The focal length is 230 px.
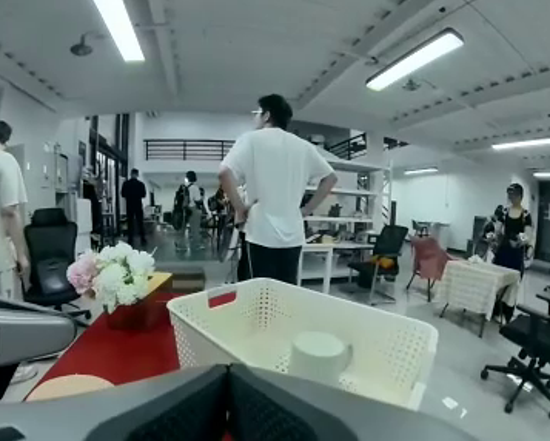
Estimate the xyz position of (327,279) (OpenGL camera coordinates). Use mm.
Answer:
(566, -617, -2423)

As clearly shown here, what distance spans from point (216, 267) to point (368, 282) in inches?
90.24

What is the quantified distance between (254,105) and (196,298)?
3682mm

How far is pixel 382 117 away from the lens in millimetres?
3939

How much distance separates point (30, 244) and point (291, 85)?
12.010 ft

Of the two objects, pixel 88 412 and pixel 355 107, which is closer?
pixel 88 412

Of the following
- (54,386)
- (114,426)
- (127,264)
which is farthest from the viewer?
(127,264)

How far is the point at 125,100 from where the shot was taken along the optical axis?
289.0 cm

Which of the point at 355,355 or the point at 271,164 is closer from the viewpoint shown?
the point at 355,355

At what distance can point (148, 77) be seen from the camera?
2616mm

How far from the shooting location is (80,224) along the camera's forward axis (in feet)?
8.18

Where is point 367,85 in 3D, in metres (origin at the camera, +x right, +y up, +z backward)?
(1.042, 1.487, -2.415)

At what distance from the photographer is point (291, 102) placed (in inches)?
145.61

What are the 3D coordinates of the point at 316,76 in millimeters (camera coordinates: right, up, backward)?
(588, 1899, -2916)

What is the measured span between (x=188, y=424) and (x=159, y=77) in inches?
141.55

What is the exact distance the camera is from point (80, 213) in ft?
8.23

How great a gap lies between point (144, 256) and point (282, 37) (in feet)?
8.59

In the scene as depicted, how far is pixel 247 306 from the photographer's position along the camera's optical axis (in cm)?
47.3

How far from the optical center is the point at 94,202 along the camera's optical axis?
3.17 meters

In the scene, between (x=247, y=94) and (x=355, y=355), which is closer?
(x=355, y=355)

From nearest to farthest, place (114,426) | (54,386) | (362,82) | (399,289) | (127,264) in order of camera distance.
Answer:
(114,426), (54,386), (127,264), (362,82), (399,289)

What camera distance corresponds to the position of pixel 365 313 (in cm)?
37.3

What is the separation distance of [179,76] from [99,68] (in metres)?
1.02
